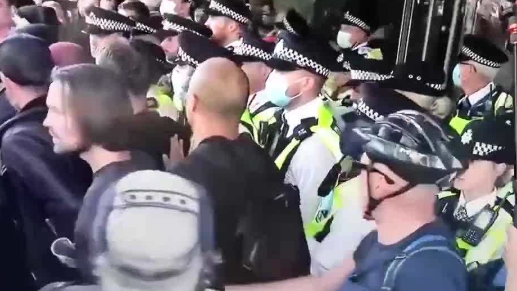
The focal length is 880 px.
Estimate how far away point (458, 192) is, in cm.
254.3
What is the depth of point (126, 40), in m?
2.445
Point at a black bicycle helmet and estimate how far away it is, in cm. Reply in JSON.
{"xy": [412, 146], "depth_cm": 251.1}
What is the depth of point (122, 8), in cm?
244.7
